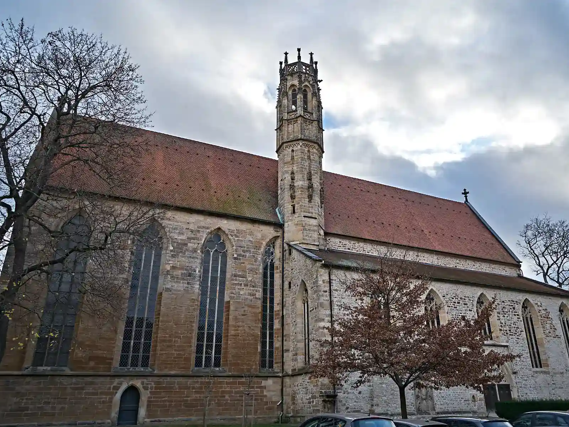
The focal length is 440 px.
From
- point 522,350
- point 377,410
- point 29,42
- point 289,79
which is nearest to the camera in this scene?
point 29,42

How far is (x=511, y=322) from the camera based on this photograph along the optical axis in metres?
19.9

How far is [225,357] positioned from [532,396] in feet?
44.2

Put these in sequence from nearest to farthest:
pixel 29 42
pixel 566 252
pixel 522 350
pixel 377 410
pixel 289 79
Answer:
1. pixel 29 42
2. pixel 377 410
3. pixel 522 350
4. pixel 289 79
5. pixel 566 252

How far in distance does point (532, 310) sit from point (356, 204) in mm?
10269

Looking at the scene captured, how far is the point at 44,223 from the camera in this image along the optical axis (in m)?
15.3

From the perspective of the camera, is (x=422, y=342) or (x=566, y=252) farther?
(x=566, y=252)

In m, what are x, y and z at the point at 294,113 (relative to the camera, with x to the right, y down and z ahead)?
(0.53, -5.05, 22.02)

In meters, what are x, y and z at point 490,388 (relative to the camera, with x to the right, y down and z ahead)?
(8.83, 7.49, 18.29)

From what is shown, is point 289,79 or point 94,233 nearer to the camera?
point 94,233

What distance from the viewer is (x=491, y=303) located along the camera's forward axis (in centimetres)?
1385

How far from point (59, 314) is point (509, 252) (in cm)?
2396

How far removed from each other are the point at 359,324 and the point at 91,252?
322 inches

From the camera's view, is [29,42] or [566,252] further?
[566,252]

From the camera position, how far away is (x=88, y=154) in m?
15.1

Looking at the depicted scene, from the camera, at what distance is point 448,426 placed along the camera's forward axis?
9.74m

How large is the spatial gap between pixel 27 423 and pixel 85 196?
7041 millimetres

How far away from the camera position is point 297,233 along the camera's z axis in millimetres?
19121

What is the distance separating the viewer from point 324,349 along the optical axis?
1475cm

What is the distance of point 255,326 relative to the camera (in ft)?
57.1

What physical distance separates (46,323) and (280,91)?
15.0 m

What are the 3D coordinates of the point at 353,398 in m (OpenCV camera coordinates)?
(2.34, 6.26, 14.70)

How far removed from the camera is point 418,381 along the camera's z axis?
12.9m
